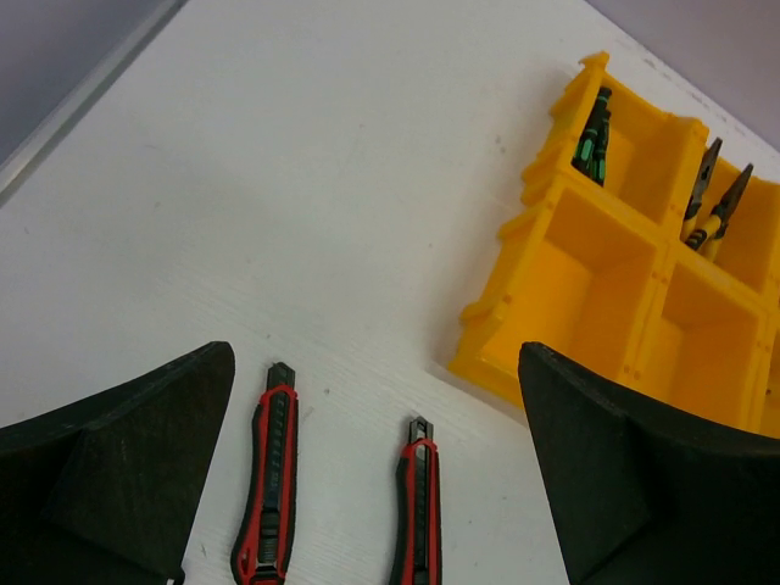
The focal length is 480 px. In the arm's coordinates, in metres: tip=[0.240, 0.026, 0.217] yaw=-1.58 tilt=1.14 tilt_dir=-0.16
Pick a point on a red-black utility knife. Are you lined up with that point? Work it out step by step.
Red-black utility knife: pixel (418, 545)
Spot straight below the gripper: (298, 387)
Gap right in the picture ≈ 0.089 m
Gap up in the picture ≈ -0.115 m
Picture right, in the arm's axes = (cos(yaw), sin(yaw)) = (cos(-1.58), sin(-1.58)) = (-0.009, -1.000)
Picture up, in the arm's axes = (-sin(yaw), cos(yaw)) = (1.000, -0.009)
Move = gap right × picture right + gap up × picture up = 0.089 × (-0.009, -1.000) + (-0.115) × (1.000, -0.009) = (-0.116, -0.088) m
Goal = tip + move = (0.240, 0.026) + (-0.116, -0.088) = (0.124, -0.062) m
Length of the move = √((-0.116)² + (-0.088)²) = 0.146 m
Lined up (within 0.02 m)? 0.146 ≥ 0.02, so no
